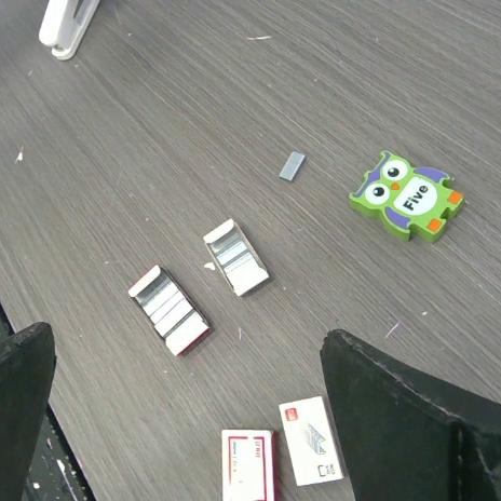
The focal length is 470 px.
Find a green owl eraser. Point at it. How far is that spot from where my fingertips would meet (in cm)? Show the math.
Where the fingertips would meet: at (182, 321), depth ≈ 14.9 cm
Green owl eraser: at (405, 194), depth ≈ 34.8 cm
Ahead = object depth - fingertip depth = 34.8 - 14.9 = 19.9 cm
Right of the fingertips ≈ 16.3 cm
Down from the fingertips ≈ -7.0 cm
Total distance = sqrt(ahead^2 + right^2 + down^2) = sqrt(19.9^2 + 16.3^2 + (-7.0)^2) = 26.7 cm
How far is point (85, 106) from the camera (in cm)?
51.2
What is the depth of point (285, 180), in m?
0.40
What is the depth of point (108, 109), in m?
0.50
